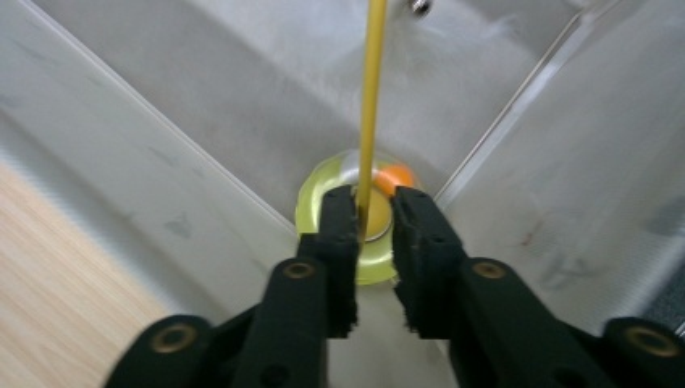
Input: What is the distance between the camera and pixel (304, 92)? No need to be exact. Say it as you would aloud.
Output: Twenty-eight centimetres
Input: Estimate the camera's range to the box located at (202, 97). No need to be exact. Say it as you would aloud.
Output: Twenty-eight centimetres
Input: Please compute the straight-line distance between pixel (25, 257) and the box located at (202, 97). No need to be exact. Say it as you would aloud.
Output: Twenty centimetres
